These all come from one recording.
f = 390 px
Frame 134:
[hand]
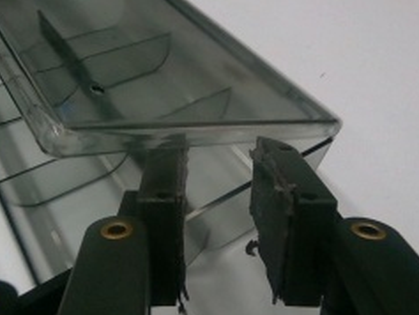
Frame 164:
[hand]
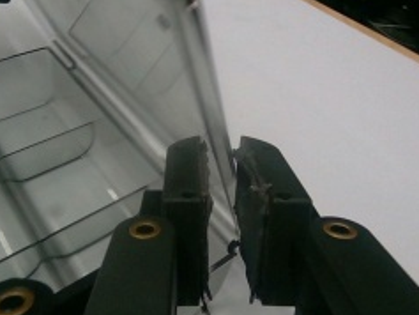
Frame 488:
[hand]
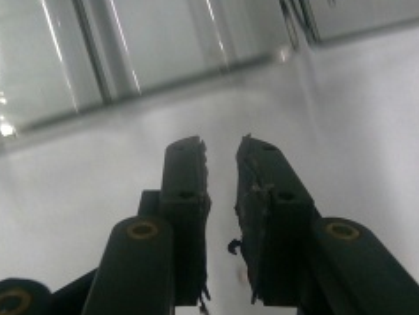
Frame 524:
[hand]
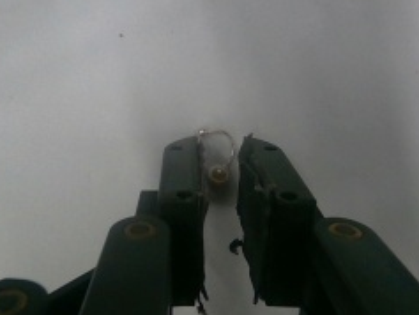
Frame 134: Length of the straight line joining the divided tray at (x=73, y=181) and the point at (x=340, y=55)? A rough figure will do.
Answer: 0.21 m.
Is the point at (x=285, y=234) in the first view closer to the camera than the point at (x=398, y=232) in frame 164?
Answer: Yes.
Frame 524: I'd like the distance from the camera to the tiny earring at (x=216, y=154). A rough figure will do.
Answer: 0.11 m.
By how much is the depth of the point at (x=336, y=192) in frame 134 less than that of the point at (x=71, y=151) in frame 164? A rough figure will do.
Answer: 0.04 m.
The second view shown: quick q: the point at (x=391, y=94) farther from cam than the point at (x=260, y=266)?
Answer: Yes.
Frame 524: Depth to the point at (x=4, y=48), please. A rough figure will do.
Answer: 0.10 m.
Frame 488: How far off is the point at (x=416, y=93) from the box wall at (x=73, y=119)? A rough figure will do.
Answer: 0.15 m.
